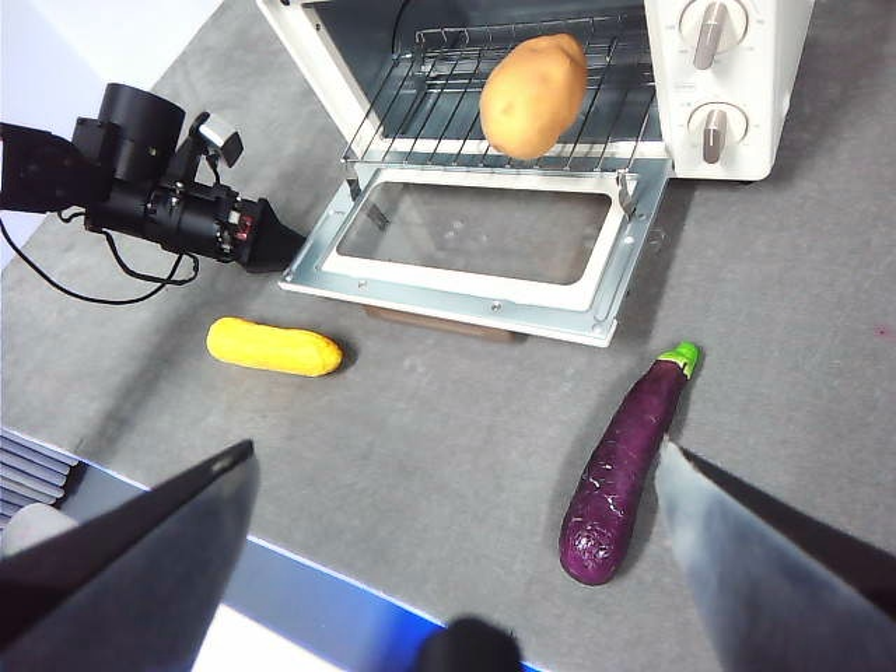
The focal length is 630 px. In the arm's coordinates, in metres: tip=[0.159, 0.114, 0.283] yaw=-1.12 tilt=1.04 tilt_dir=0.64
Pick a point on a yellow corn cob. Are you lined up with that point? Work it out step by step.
Yellow corn cob: pixel (238, 342)
Going straight down, the gripper lands at: (608, 669)
Offset right in the image ≈ -0.272 m
Offset up in the image ≈ 0.252 m
Image right, in the arm's axes = (cos(yaw), sin(yaw)) = (cos(-1.12), sin(-1.12)) = (0.436, -0.900)
Image up, in the arm's axes = (-sin(yaw), cos(yaw)) = (0.900, 0.436)
Move = offset right · image right + offset up · image up = -0.272 · (0.436, -0.900) + 0.252 · (0.900, 0.436) = (0.108, 0.355) m
Target = tip + move = (0.159, 0.114) + (0.108, 0.355) = (0.267, 0.469) m
Distance to move = √(0.108² + 0.355²) = 0.371 m
Lined up (within 0.02 m)? 0.371 ≥ 0.02, so no
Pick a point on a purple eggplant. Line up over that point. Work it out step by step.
Purple eggplant: pixel (595, 532)
Going straight down, the gripper lands at: (608, 669)
Offset right in the image ≈ 0.005 m, after correcting for the viewing angle (in raw pixels, the point is left of the landing spot)
Offset up in the image ≈ 0.061 m
Image right, in the arm's axes = (cos(yaw), sin(yaw)) = (cos(-1.12), sin(-1.12)) = (0.436, -0.900)
Image up, in the arm's axes = (-sin(yaw), cos(yaw)) = (0.900, 0.436)
Move = offset right · image right + offset up · image up = 0.005 · (0.436, -0.900) + 0.061 · (0.900, 0.436) = (0.057, 0.022) m
Target = tip + move = (0.159, 0.114) + (0.057, 0.022) = (0.216, 0.136) m
Distance to move = √(0.057² + 0.022²) = 0.061 m
Lined up to begin with (within 0.02 m)? 0.061 ≥ 0.02, so no
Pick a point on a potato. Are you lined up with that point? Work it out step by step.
Potato: pixel (534, 94)
Going straight down, the gripper lands at: (608, 669)
Offset right in the image ≈ 0.009 m, after correcting for the viewing angle (in raw pixels, the point is left of the landing spot)
Offset up in the image ≈ 0.328 m
Image right, in the arm's axes = (cos(yaw), sin(yaw)) = (cos(-1.12), sin(-1.12)) = (0.436, -0.900)
Image up, in the arm's axes = (-sin(yaw), cos(yaw)) = (0.900, 0.436)
Move = offset right · image right + offset up · image up = 0.009 · (0.436, -0.900) + 0.328 · (0.900, 0.436) = (0.299, 0.135) m
Target = tip + move = (0.159, 0.114) + (0.299, 0.135) = (0.458, 0.249) m
Distance to move = √(0.299² + 0.135²) = 0.328 m
Lined up (within 0.02 m)? 0.328 ≥ 0.02, so no
